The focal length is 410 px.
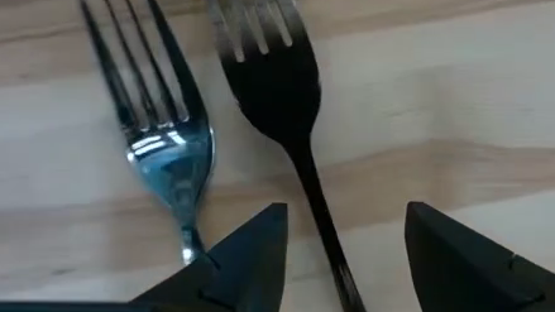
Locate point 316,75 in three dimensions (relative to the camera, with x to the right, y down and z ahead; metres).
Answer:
(0.011, -0.022, 0.108)

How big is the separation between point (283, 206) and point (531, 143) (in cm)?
7.9

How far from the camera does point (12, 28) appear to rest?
0.116 meters

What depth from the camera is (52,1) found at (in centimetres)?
11.6

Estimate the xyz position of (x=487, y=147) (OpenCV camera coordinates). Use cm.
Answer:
(6.3, -0.3, 11.8)

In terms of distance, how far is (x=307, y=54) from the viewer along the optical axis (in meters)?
0.108

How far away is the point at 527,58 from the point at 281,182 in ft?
0.272

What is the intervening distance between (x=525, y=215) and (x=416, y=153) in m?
0.040

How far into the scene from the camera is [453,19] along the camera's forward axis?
116mm

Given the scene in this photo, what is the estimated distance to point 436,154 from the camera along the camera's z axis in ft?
0.387

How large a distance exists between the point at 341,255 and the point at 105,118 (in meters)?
0.077

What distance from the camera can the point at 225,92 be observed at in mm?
117

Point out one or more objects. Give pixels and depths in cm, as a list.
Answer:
- white-handled fork (161, 135): 11.6 cm
- black-handled fork (276, 85): 10.8 cm

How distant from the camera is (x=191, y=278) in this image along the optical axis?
0.219 feet

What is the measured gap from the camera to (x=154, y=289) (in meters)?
0.065
